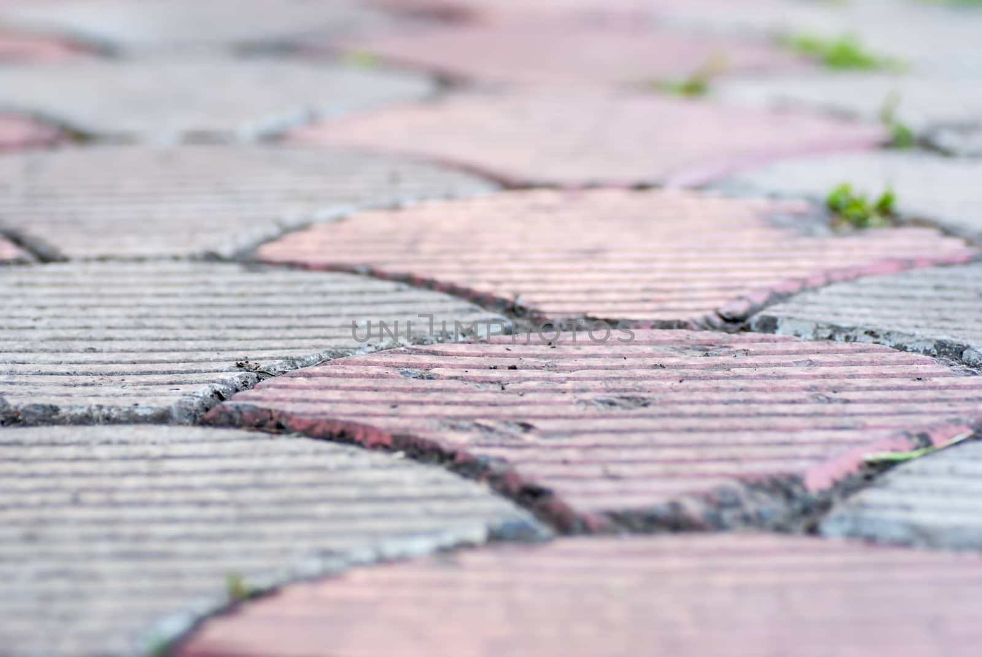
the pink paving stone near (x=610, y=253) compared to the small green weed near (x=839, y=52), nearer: pink paving stone
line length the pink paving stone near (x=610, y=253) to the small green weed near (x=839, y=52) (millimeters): 321
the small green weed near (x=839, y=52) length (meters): 0.05
